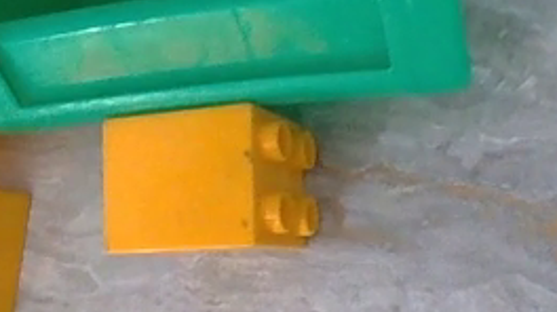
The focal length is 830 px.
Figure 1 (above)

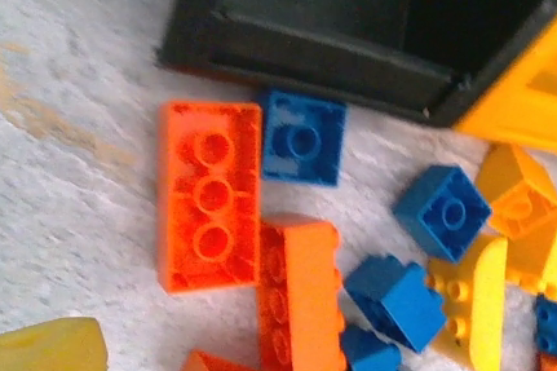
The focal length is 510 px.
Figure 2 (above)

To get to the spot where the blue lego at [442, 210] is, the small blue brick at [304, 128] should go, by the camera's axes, 5.9 cm to the right, 3.4 cm down and 3.0 cm forward.
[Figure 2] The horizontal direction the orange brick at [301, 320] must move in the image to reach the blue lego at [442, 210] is right.
